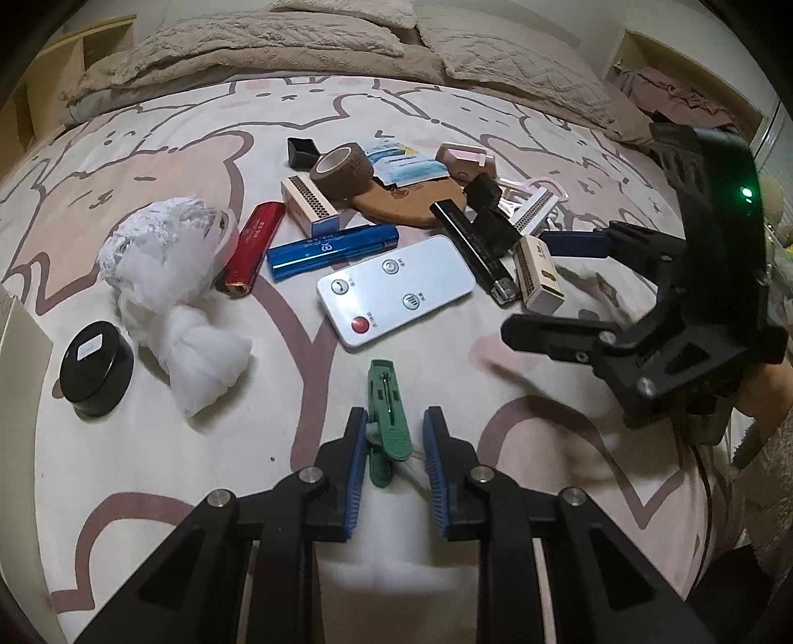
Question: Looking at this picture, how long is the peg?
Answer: 52 millimeters

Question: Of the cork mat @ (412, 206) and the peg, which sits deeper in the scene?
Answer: The cork mat

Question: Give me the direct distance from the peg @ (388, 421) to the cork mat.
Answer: 157 millimeters

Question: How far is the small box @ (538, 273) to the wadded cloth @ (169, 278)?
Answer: 192 millimeters

